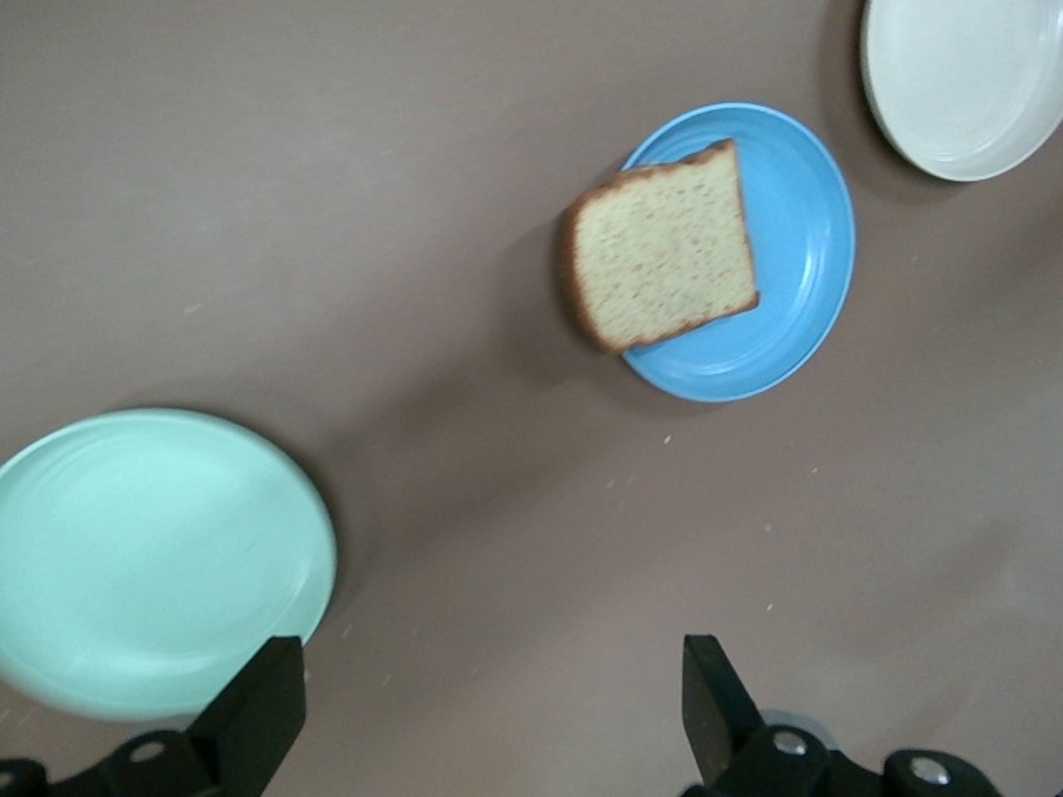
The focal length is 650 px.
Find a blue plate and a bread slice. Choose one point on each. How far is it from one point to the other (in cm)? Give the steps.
Blue plate: pixel (799, 208), depth ≈ 46.0 cm
Bread slice: pixel (658, 256), depth ≈ 40.8 cm
Gap in the image plane ≈ 12.2 cm
Depth gap = 46.0 - 40.8 = 5.2 cm
Total distance = √(gap in the image plane² + depth gap²) = √(12.2² + 5.2²) = 13.3 cm
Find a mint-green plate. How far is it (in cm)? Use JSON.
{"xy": [168, 543], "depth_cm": 39.9}
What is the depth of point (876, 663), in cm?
60.6
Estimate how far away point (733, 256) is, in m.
0.435
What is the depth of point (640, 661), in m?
0.529
